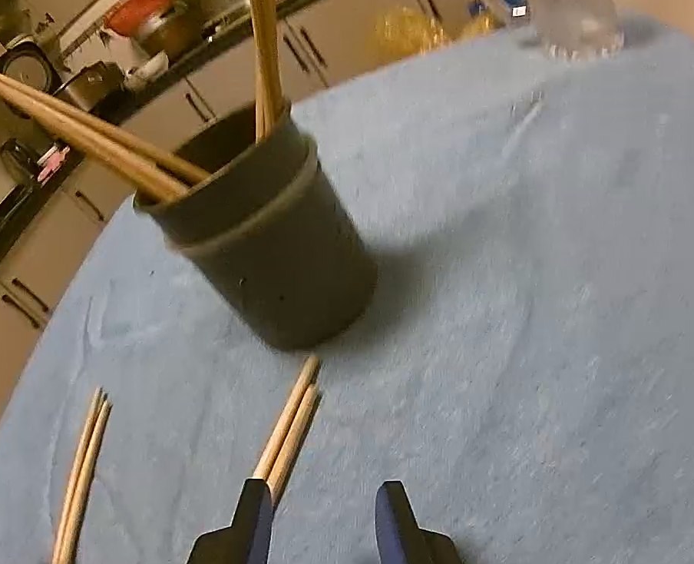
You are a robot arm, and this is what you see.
Q: Find the depth of pixel (x=182, y=54).
A: 155 cm
Q: Which is further into the scene, pixel (x=359, y=479) or pixel (x=555, y=160)?
A: Pixel (x=555, y=160)
Q: Report the depth value at pixel (x=345, y=509).
A: 16 cm
Q: What's the spatial distance between pixel (x=345, y=509) and pixel (x=546, y=364)?
A: 9 cm
